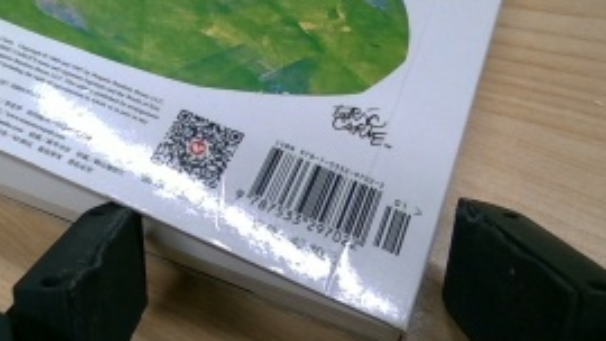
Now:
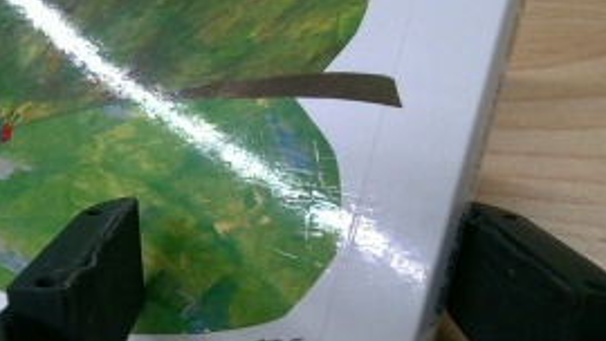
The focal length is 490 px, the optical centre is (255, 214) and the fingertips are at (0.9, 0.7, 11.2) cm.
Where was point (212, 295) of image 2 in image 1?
[293, 68]
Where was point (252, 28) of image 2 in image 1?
out of view
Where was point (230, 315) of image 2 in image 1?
[310, 84]
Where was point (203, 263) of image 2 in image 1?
[285, 46]
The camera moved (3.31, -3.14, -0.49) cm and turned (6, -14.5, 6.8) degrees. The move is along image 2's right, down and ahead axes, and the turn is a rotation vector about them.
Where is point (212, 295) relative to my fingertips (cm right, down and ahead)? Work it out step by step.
In image 1: (293, 68)
Lens distortion: small
With the camera's turn undone = (293, 68) rotated by (-6, 14.5, -6.8) degrees = (405, 106)
Shift in x = 405 − 212 = 193 px
Pixels from centre = 405 − 255 = 150 px
Depth = (focal length × move right − pixels from centre × move ahead) ÷ shift = (490 × 3.31 − 150 × (-0.49)) ÷ 193 = (1621.9 − (-73.5)) ÷ 193 = 1695.4 ÷ 193 = 8.8 cm
Right of the camera = (x − centre x) × depth ÷ focal length = (212 − 255) × 8.8 ÷ 490 = -0.8 cm
Down from the camera = (y − centre y) × depth ÷ focal length = (295 − 214) × 8.8 ÷ 490 = 1.5 cm
Offset = (right, down, depth) − fingertips = (-0.8, 1.5, 8.8) − (0.9, 0.7, 11.2) = (-1.7, 0.8, -2.4) cm
Would the fingertips close on that exact spot? maybe
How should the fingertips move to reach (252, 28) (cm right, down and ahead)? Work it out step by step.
In image 1: out of view, so can't triangulate
Estimated depth ≈ 9.1 cm
Right of the camera = (x − centre x) × depth ÷ focal length = (252 − 255) × 9.1 ÷ 490 = -0.1 cm
Down from the camera = (y − centre y) × depth ÷ focal length = (28 − 214) × 9.1 ÷ 490 = -3.5 cm
Offset = (right, down, depth) − fingertips = (-0.1, -3.5, 9.1) − (0.9, 0.7, 11.2) = (-1.0, -4.2, -2.1) cm
Would the fingertips close on that exact spot? no
